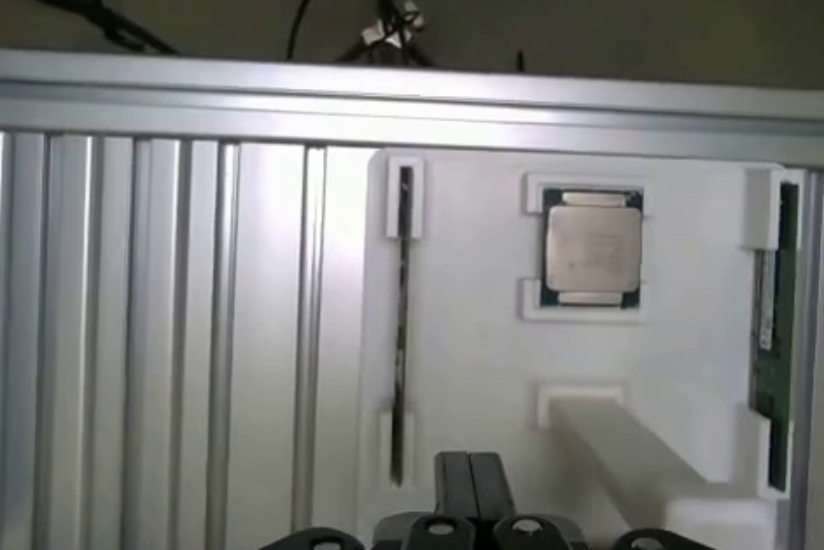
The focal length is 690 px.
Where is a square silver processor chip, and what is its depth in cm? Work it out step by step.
Location: (592, 239)
Endpoints: (591, 303), (595, 193)
Size in the image = √((595 − 591)² + (303 − 193)²) = 110 px
Real size ≈ 4.8 cm
Distance from the camera = focal length × real size / size in the image = 690 × 4.8 / 110 = 30.1 cm
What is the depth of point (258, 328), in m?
0.314
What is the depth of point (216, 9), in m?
1.138
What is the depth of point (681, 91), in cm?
32.2
